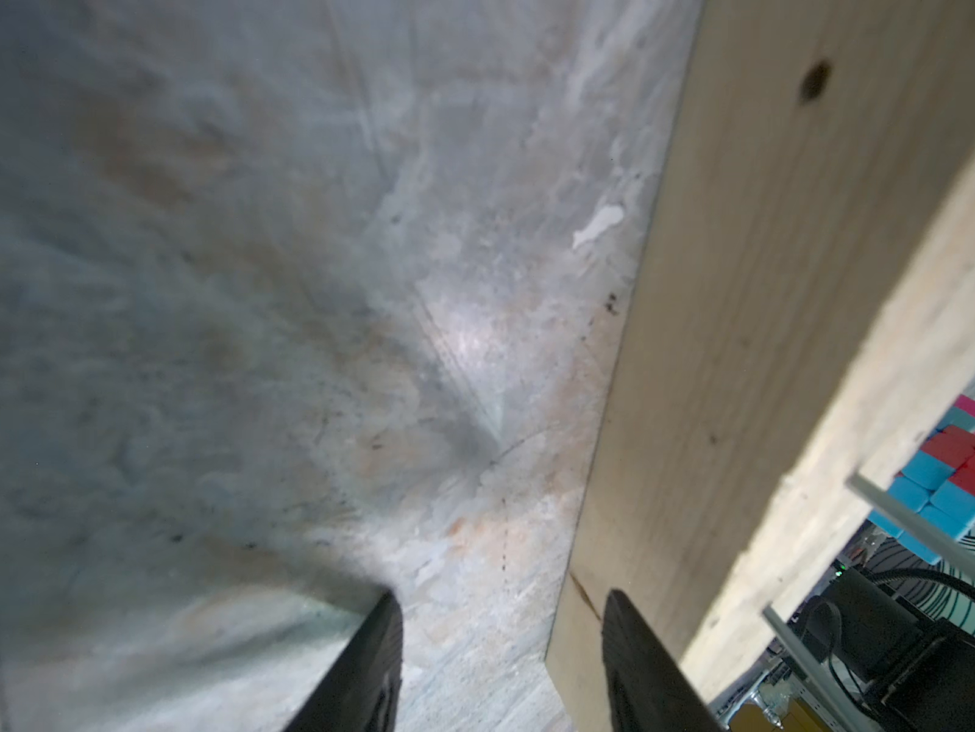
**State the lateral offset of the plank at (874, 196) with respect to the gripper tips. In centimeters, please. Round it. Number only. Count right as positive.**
+4

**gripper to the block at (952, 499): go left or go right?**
right

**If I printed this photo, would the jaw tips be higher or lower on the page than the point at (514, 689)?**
higher

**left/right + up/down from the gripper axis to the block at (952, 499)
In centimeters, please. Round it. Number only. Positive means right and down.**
[+25, +7]

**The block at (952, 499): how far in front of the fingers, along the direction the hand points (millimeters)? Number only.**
107

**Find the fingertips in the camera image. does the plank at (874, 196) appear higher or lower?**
higher

